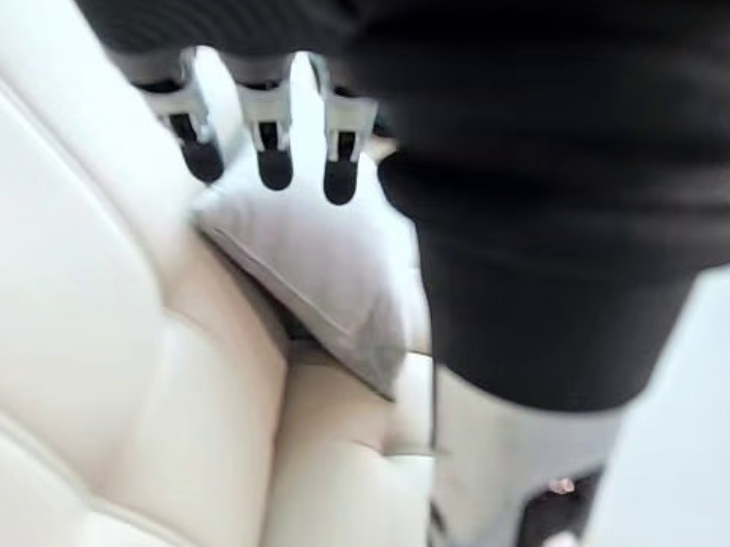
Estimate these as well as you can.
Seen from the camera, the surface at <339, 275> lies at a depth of 22.6 inches.
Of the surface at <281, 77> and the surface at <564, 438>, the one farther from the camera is the surface at <281, 77>.
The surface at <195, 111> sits 5.1 inches from the camera.
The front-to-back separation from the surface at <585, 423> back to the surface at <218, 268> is 18.1 inches.
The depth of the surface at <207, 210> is 18.8 inches.
